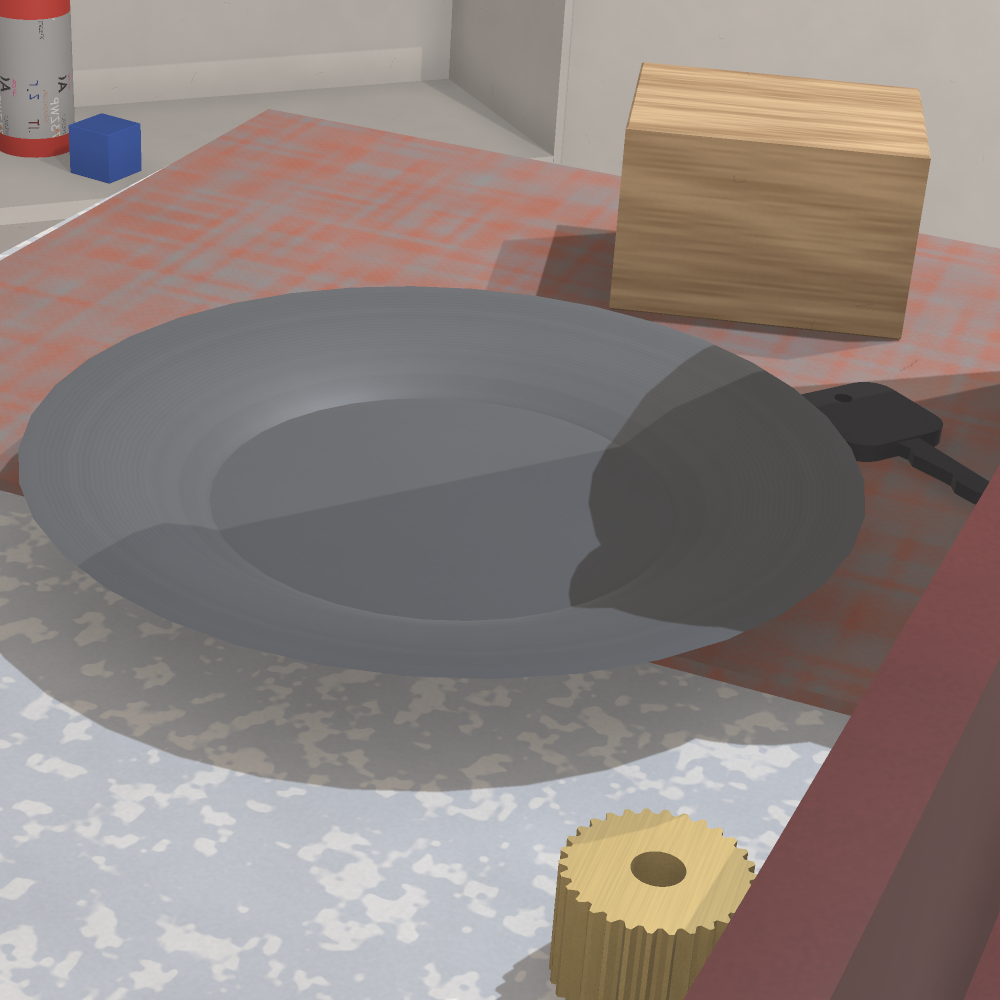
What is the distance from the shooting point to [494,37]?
5.680 ft

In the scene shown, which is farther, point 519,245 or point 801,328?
point 519,245

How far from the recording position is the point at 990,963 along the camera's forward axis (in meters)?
0.280

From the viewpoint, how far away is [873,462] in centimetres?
41.8

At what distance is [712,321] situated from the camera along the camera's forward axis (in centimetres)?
47.7

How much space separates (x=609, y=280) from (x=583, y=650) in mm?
187

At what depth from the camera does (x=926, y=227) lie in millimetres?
1552

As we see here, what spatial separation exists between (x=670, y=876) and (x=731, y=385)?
0.514ft

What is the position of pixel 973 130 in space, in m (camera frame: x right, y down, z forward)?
(0.343, -0.268, 1.506)

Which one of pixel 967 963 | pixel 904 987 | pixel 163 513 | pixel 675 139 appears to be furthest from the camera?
pixel 675 139

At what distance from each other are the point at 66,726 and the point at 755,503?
13.0cm

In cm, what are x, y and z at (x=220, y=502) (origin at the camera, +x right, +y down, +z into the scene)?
(-5.1, 0.0, 37.8)

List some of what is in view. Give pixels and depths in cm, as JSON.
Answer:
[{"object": "plate", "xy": [441, 482], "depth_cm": 39.0}, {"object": "block", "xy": [770, 200], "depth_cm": 46.2}]

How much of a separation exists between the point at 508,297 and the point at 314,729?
144mm

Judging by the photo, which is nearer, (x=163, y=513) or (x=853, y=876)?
(x=853, y=876)

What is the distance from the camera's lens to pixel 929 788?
0.191m

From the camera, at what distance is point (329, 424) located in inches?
16.11

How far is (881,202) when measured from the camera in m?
0.459
